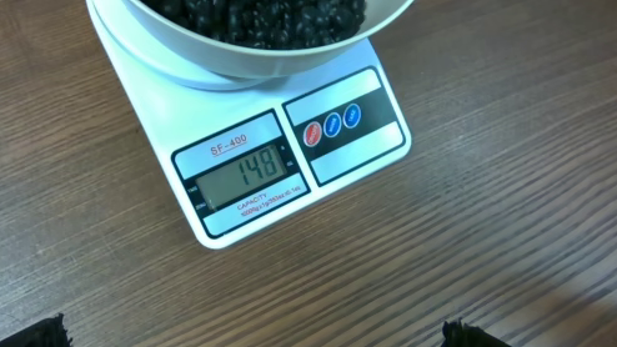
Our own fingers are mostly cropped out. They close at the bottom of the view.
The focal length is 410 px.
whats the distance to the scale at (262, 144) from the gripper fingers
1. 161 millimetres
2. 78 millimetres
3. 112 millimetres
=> 1.
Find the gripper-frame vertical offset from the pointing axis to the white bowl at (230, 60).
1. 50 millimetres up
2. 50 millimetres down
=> 1.
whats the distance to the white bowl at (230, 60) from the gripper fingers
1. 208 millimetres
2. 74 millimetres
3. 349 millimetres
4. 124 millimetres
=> 4.
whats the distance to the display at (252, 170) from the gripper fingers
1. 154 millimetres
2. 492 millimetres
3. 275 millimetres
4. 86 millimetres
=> 1.
